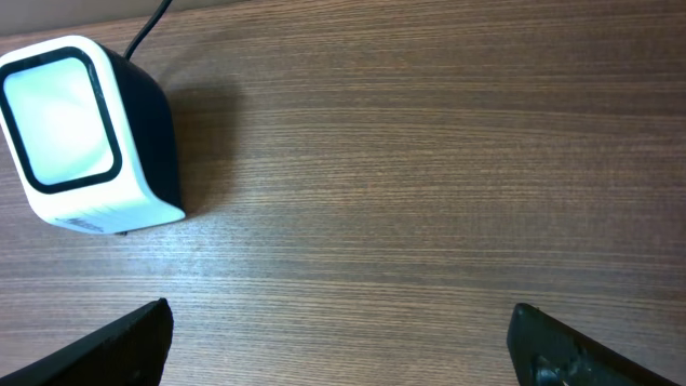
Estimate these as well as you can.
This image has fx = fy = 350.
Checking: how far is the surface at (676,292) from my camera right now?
8.7 inches
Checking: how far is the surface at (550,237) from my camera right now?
9.3 inches
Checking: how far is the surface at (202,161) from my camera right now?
11.2 inches
